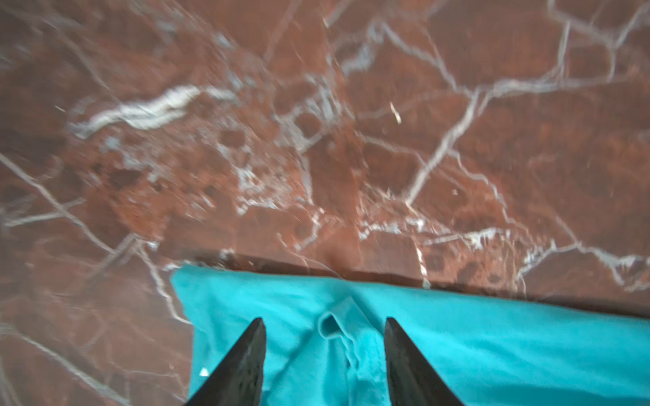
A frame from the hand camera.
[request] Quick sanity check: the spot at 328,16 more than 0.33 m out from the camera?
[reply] no
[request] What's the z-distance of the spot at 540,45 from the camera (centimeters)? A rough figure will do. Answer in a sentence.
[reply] The range from the camera to the spot at 540,45 is 14 cm.
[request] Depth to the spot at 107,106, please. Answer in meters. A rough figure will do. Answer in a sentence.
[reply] The spot at 107,106 sits 0.17 m from the camera.
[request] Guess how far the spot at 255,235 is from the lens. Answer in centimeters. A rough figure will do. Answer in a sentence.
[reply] The z-distance from the camera to the spot at 255,235 is 17 cm.
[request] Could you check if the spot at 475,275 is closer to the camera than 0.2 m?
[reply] yes
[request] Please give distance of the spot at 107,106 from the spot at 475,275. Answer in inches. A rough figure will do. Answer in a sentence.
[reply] The distance separating the spot at 107,106 and the spot at 475,275 is roughly 11 in.
